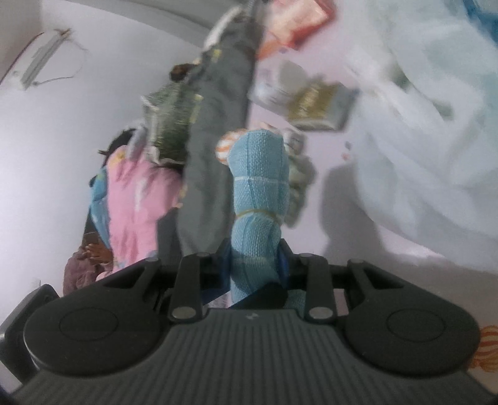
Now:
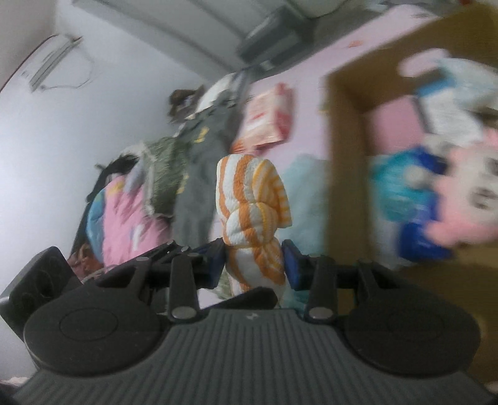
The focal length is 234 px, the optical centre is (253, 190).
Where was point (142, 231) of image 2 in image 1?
[146, 185]
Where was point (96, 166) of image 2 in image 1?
[99, 152]
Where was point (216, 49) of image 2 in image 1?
[213, 19]
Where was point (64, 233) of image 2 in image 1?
[70, 226]
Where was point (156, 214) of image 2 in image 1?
[162, 159]
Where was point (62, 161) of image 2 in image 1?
[63, 153]
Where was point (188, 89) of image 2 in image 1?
[189, 63]
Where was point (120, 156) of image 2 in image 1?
[122, 132]
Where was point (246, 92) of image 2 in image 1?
[261, 11]
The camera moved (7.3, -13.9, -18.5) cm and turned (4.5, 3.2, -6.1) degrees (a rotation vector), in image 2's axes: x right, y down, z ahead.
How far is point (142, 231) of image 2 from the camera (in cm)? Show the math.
In image 1: (146, 185)
Lens distortion: too large to triangulate
Estimated depth ≈ 71.4 cm
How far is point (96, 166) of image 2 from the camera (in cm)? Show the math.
In image 1: (99, 152)
Lens distortion: too large to triangulate
Estimated depth ≈ 210.7 cm
